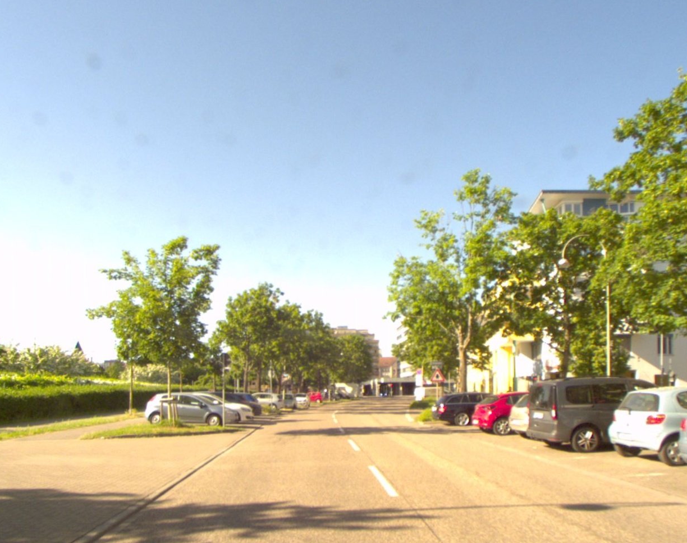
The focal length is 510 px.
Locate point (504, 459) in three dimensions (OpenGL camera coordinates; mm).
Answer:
(4238, -4877, -12980)

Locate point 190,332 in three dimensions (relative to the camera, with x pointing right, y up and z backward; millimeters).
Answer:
(-5517, -2135, -18002)

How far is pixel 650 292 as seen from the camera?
747 inches

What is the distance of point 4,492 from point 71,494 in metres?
1.04

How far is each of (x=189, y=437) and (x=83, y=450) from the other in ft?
14.5

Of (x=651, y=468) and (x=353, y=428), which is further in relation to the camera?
(x=353, y=428)

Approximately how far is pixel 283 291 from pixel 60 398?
2297 cm

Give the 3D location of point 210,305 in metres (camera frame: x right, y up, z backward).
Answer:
(-5.63, -1.40, -21.31)

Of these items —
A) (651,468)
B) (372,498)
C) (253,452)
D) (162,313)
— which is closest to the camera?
(372,498)

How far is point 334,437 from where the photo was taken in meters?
18.9

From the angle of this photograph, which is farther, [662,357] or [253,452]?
[662,357]

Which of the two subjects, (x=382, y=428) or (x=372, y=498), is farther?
(x=382, y=428)

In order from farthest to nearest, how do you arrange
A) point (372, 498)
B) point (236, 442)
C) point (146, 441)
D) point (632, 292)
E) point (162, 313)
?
1. point (632, 292)
2. point (162, 313)
3. point (236, 442)
4. point (146, 441)
5. point (372, 498)

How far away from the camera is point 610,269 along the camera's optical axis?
1822cm

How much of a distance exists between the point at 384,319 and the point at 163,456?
18679 millimetres

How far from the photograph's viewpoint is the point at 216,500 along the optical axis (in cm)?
743

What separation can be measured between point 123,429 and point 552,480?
50.9ft

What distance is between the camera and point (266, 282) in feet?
148

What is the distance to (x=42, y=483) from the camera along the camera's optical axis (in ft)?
27.5

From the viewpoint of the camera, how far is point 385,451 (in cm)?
1438

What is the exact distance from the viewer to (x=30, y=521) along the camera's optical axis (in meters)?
5.83

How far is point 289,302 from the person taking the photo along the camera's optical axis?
2110 inches

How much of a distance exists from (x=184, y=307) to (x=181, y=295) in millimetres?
482
